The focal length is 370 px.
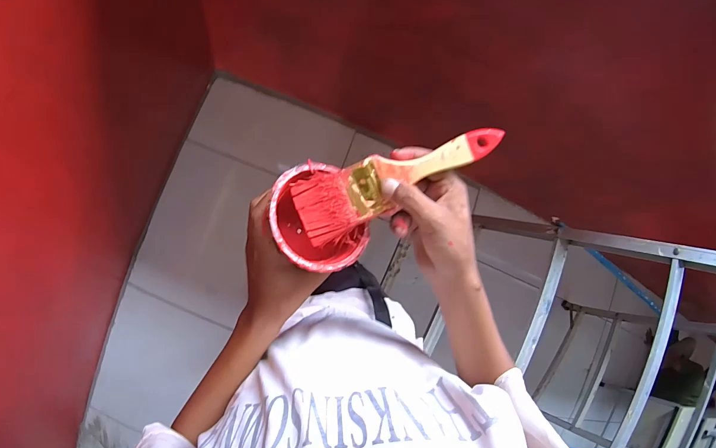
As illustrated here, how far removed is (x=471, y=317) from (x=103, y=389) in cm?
141.9

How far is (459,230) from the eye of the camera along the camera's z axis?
299 millimetres

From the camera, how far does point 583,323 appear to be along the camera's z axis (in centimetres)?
144.5

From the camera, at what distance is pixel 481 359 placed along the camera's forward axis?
1.133 ft

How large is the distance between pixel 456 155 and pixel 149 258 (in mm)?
1204

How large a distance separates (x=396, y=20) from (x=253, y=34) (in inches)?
17.10

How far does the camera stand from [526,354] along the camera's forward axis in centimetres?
68.6

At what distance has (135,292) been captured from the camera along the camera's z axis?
45.00 inches

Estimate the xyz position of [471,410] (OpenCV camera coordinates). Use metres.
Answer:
(0.097, 0.146, 0.255)

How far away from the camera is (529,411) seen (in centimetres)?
27.7

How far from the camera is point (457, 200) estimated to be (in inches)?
12.22

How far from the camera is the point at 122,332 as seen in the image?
3.640ft

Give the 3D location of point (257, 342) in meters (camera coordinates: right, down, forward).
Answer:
(-0.099, 0.122, 0.352)

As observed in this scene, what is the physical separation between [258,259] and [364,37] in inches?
28.66

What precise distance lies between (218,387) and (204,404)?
30 millimetres

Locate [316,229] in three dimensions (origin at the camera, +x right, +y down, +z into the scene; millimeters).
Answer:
(-36, 5, 311)

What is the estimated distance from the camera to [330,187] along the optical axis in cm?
30.6
